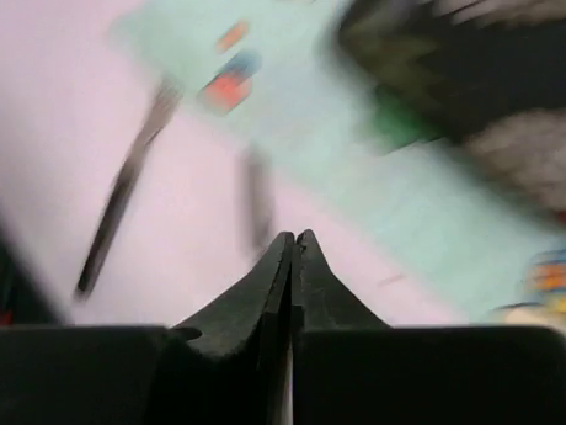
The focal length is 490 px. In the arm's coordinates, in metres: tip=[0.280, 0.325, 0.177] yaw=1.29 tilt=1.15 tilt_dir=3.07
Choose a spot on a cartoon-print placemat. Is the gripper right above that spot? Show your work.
Cartoon-print placemat: at (239, 25)
Where the gripper would land: (414, 266)
Offset right in the image ≈ -0.120 m
Offset up in the image ≈ 0.183 m
Image right, in the arm's axes = (cos(yaw), sin(yaw)) = (cos(1.29), sin(1.29)) = (0.277, 0.961)
Image up, in the arm's axes = (-sin(yaw), cos(yaw)) = (-0.961, 0.277)
Move = offset right × image right + offset up × image up = -0.120 × (0.277, 0.961) + 0.183 × (-0.961, 0.277) = (-0.209, -0.065) m
Target = tip + move = (0.280, 0.325) + (-0.209, -0.065) = (0.071, 0.260) m
Distance to move = √((-0.209)² + (-0.065)²) = 0.219 m
Lined up (within 0.02 m)? 0.219 ≥ 0.02, so no
